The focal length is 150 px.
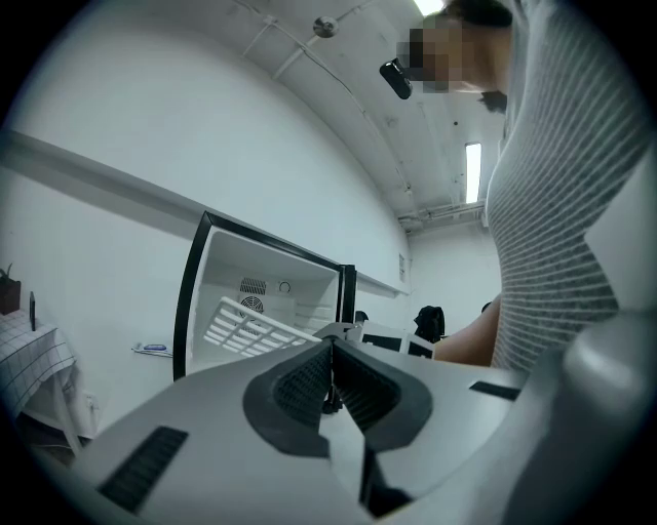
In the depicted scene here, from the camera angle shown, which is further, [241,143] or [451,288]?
[451,288]

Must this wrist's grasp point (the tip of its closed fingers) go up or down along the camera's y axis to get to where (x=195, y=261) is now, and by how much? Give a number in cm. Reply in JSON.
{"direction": "up", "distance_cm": 5.4}

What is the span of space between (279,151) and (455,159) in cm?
260.6

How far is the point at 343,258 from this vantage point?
59.04 inches

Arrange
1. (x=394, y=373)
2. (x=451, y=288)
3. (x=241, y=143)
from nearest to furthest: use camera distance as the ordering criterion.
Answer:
(x=394, y=373) → (x=241, y=143) → (x=451, y=288)

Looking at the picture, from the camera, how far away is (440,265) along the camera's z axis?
10.231 ft

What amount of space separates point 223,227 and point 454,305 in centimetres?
393.1

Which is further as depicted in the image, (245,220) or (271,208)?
(271,208)

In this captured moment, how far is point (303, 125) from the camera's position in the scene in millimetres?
1229

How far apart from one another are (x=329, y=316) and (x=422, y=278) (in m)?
3.60

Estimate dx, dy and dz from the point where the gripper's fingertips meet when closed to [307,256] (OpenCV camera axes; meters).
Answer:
(-0.066, -0.069, 0.310)

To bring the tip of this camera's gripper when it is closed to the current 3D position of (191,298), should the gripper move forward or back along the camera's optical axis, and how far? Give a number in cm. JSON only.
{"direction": "forward", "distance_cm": 9.7}

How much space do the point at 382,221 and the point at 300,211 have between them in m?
1.71

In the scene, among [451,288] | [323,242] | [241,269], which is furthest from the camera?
[451,288]

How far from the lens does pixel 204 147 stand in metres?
0.62

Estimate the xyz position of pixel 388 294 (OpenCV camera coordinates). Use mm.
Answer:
(1069, 582, 2636)

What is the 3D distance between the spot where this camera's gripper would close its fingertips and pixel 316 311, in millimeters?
430

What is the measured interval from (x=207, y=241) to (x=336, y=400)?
54.8cm

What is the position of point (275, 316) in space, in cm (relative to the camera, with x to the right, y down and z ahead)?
(-19.6, 20.0, 54.0)

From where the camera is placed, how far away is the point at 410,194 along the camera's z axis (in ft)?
7.59

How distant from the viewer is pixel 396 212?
3.04m

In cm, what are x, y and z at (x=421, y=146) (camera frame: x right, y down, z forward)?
(135.2, -170.4, 174.7)

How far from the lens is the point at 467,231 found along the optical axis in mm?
2850

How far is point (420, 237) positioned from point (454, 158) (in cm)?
209.4

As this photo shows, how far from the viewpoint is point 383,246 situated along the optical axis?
232.2 cm

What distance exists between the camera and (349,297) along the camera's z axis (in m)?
0.49

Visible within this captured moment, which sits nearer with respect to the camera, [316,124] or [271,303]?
[271,303]
